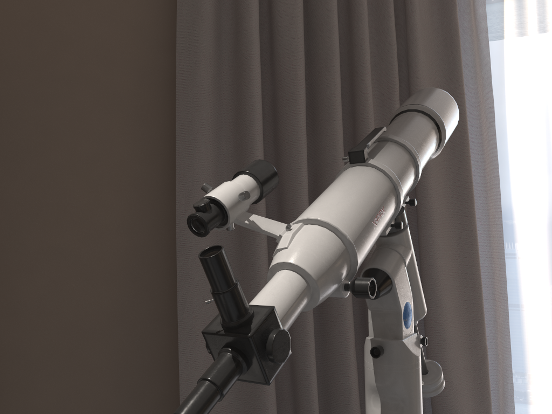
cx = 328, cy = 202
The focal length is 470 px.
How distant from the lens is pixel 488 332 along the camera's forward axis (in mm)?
1484

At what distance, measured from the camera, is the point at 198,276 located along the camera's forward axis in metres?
1.23

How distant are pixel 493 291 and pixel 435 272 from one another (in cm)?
26

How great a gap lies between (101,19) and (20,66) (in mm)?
243

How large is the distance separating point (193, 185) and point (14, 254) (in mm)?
467

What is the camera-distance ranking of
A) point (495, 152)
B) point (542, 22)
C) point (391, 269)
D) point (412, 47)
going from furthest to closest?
point (542, 22) → point (495, 152) → point (412, 47) → point (391, 269)

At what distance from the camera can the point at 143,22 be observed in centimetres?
135

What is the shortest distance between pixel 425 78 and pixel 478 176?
1.19 feet

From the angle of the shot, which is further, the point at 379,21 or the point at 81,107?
the point at 379,21

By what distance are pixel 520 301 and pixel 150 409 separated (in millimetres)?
1234

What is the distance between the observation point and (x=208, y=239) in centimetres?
126

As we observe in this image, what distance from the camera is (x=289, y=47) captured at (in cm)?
134

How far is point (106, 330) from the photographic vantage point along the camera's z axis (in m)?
1.25

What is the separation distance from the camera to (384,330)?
73 cm

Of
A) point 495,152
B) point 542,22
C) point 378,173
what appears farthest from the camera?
point 542,22

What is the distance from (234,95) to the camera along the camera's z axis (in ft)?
4.36

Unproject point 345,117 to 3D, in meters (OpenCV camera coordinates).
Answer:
(0.05, -0.26, 1.47)

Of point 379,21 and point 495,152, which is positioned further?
point 495,152

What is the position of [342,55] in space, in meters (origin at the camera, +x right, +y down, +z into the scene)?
(0.04, -0.46, 1.49)

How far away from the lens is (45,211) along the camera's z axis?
122 centimetres

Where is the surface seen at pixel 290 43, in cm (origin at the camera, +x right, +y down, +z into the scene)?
(-11, -45, 134)

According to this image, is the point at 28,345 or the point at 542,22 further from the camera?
the point at 542,22

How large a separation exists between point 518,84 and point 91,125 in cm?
145
